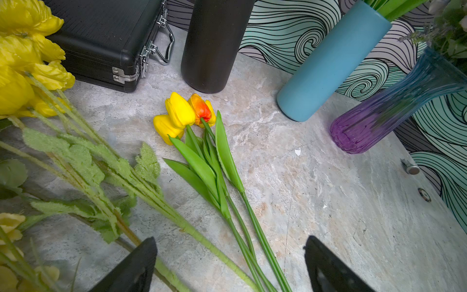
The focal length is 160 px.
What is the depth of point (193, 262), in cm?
19.3
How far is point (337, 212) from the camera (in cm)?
32.1
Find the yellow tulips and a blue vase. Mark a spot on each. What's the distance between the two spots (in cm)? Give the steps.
Yellow tulips: at (179, 111), depth ≈ 21.8 cm
Blue vase: at (328, 66), depth ≈ 31.7 cm
Offset across the image ≈ 27.9 cm
Depth offset = 31.7 − 21.8 = 9.9 cm
Straight-line distance = √(offset across the image² + depth offset²) = √(27.9² + 9.9²) = 29.6 cm
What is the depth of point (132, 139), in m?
0.239
